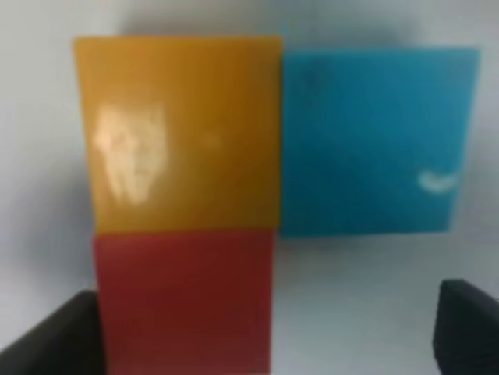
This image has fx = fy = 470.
- To grasp the blue cube @ (374, 141), what opening width is needed?
- approximately 1.6 in
- The orange cube @ (183, 132) less wide than 3 in? (Y/N)
- Y
- Now find how far the orange cube @ (183, 132) is from the blue cube @ (374, 141).
- approximately 1.6 in
- How far away does the blue cube @ (374, 141) sit from the point where this was shot?
- approximately 4.1 in
